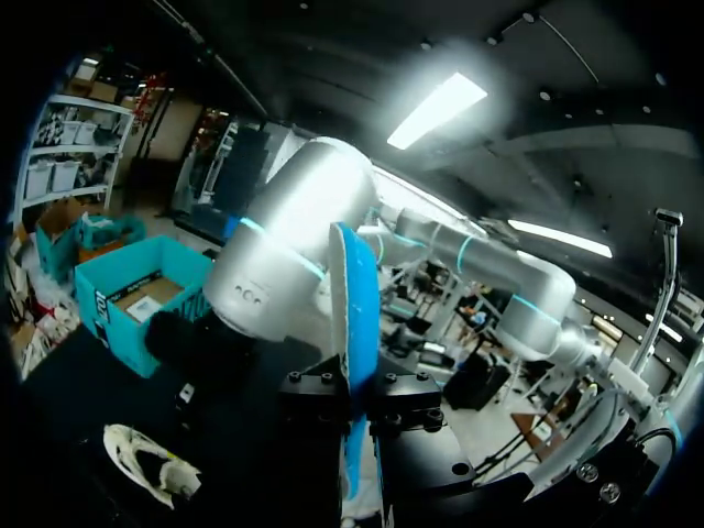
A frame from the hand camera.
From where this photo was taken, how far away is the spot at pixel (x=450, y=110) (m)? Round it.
1.35 meters
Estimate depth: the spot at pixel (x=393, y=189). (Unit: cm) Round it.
451 centimeters
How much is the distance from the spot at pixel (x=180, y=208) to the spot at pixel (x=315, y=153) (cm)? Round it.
425 centimeters
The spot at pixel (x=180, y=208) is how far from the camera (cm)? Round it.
303 centimeters
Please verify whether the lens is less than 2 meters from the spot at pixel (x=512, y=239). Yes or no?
No
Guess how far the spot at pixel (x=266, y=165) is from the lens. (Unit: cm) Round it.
152 centimeters
